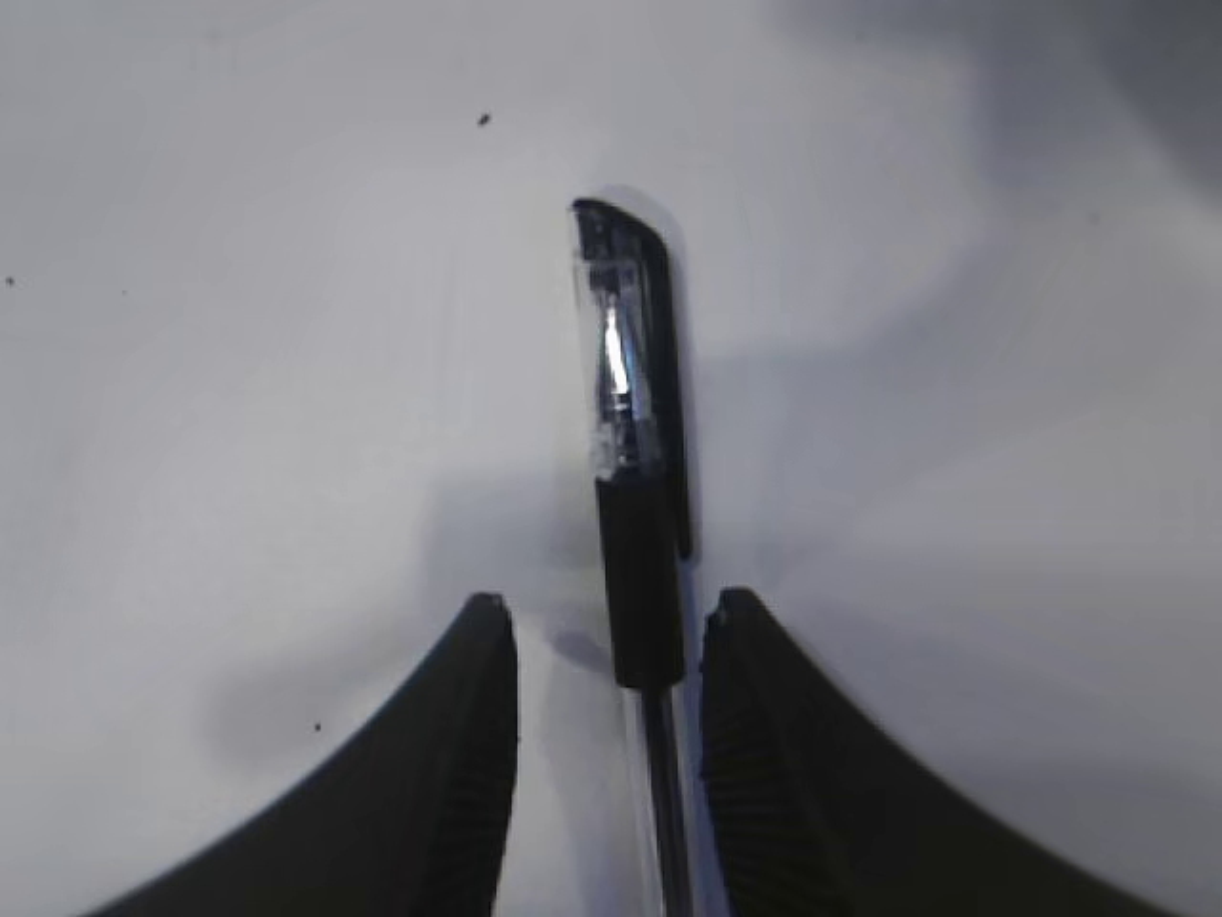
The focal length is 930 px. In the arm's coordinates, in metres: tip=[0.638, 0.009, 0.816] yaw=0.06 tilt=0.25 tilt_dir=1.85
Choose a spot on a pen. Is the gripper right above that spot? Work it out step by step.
Pen: pixel (638, 507)
Going straight down, the gripper lands at: (609, 582)
Offset right in the image ≈ 0.005 m
Offset up in the image ≈ 0.012 m
Image right, in the arm's axes = (cos(yaw), sin(yaw)) = (cos(0.06), sin(0.06)) = (0.998, 0.060)
Image up, in the arm's axes = (-sin(yaw), cos(yaw)) = (-0.060, 0.998)
Move = offset right · image right + offset up · image up = 0.005 · (0.998, 0.060) + 0.012 · (-0.060, 0.998) = (0.004, 0.012) m
Goal = tip + move = (0.638, 0.009) + (0.004, 0.012) = (0.642, 0.021) m
Length of the move = √(0.004² + 0.012²) = 0.013 m
Lined up (within 0.02 m)? 0.013 < 0.02, so yes
